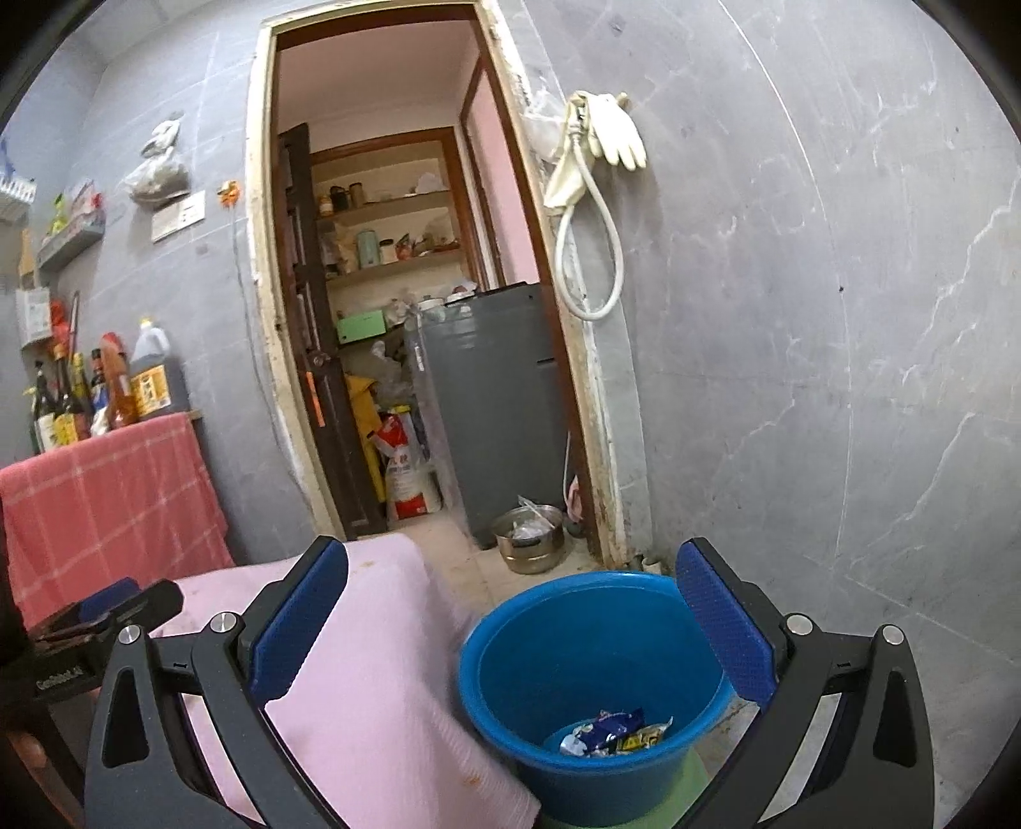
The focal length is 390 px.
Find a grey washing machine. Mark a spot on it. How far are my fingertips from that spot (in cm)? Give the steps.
Where the fingertips would meet: pixel (509, 533), depth ≈ 12.9 cm
Grey washing machine: pixel (480, 355), depth ≈ 125.1 cm
Forward = object depth - fingertip depth = 125.1 - 12.9 = 112.2 cm
Right of the fingertips ≈ -8.5 cm
Down from the fingertips ≈ -26.1 cm
Total distance = sqrt(forward^2 + right^2 + down^2) = sqrt(112.2^2 + (-8.5)^2 + (-26.1)^2) = 115.5 cm
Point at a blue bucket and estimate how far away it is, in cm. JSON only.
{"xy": [572, 648], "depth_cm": 43.9}
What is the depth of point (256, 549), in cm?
78.8
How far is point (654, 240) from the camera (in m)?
0.727
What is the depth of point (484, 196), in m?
1.808
